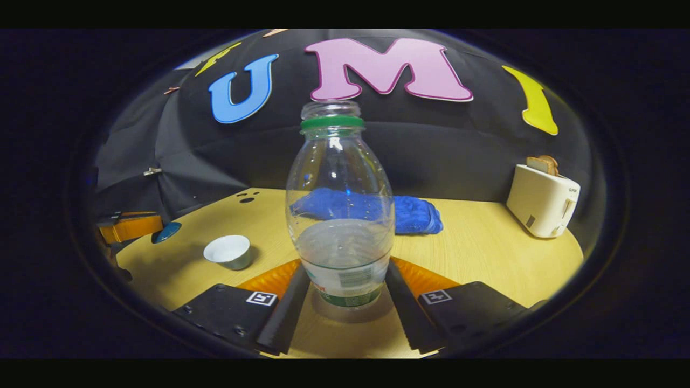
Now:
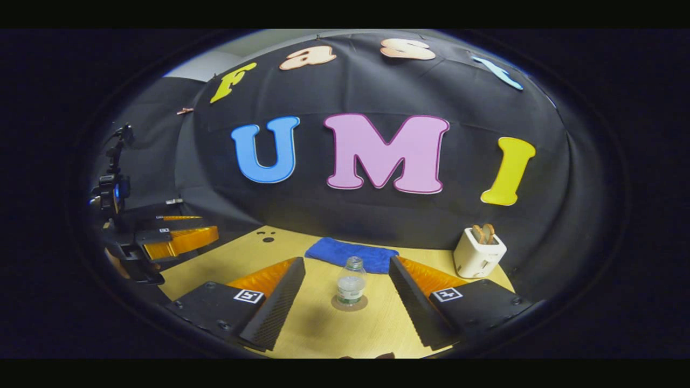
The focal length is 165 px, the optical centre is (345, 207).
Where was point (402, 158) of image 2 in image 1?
[406, 64]
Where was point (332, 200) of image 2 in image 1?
hidden
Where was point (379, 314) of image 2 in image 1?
hidden
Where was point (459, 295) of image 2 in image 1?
on the gripper
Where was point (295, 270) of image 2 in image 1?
on the gripper
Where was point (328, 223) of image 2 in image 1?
hidden
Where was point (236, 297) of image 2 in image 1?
on the gripper
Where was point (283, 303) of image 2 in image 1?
on the gripper
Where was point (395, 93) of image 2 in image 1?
out of view
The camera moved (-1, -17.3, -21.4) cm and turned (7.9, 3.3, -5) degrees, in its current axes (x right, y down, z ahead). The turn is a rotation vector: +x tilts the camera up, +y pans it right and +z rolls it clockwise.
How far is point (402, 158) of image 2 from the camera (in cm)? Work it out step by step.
In image 1: (406, 64)
Lens distortion: too large to triangulate
Estimated depth: about 44.8 cm
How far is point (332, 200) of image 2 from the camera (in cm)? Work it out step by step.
In image 1: hidden, so can't triangulate
Estimated depth: about 60.1 cm
